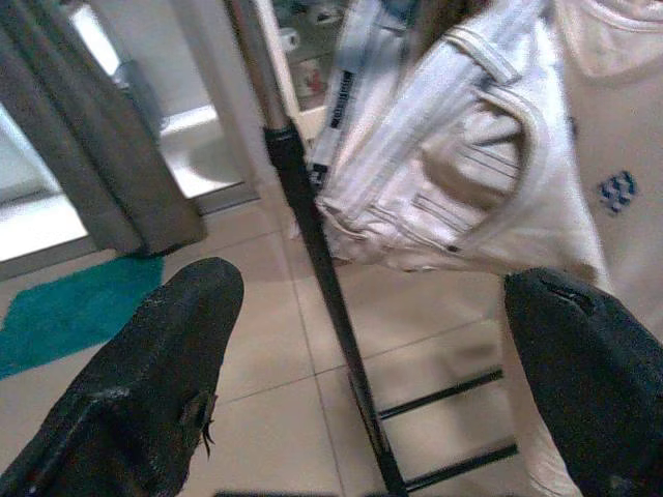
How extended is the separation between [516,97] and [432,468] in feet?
2.427

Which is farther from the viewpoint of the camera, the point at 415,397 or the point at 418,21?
the point at 415,397

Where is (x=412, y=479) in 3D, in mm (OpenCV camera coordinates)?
(148, 418, 773)

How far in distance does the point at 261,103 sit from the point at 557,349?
25.6cm

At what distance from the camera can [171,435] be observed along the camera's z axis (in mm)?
68

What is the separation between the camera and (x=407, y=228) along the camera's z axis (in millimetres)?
303

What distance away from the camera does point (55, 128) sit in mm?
925

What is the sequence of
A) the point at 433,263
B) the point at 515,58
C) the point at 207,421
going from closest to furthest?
the point at 207,421, the point at 515,58, the point at 433,263

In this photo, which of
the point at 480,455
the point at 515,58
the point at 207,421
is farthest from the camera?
the point at 480,455

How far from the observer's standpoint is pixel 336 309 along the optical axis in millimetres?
468

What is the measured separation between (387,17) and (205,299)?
15.63 inches

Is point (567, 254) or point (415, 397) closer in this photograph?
point (567, 254)

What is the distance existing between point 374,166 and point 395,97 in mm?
46

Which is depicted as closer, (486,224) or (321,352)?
(486,224)

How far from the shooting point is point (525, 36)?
235 millimetres

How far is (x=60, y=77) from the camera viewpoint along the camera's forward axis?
875 millimetres

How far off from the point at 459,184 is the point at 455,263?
68 mm

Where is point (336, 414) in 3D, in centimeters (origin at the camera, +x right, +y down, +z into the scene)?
(0.9, 34.1, 88.5)

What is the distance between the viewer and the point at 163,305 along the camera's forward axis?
75 millimetres

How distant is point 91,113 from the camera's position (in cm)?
93.6

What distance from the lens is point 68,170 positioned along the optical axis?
0.994 m

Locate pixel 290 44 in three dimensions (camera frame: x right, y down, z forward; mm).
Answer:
(-79, -396, 804)

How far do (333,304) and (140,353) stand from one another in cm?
40.2
